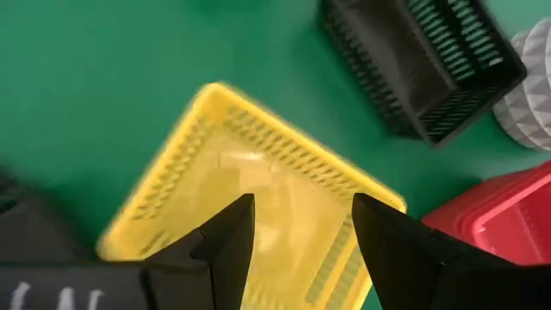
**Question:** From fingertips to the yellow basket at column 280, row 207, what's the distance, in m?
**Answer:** 0.110 metres

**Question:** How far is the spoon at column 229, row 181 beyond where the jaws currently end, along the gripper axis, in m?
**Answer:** I don't see any spoon in this image.

